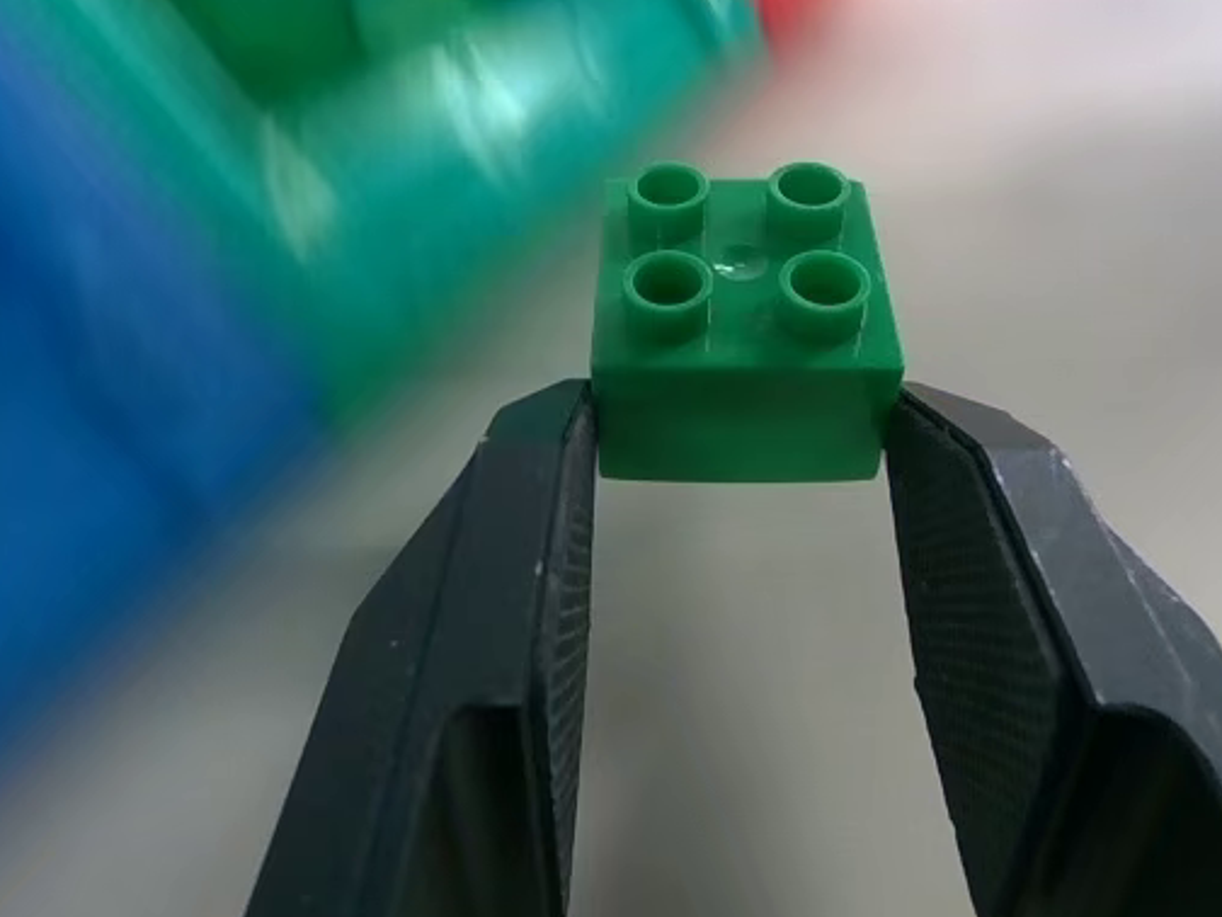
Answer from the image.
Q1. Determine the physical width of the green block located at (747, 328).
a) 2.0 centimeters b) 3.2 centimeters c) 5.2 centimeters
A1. b

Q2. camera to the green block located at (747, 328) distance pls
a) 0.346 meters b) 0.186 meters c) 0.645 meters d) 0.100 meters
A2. d

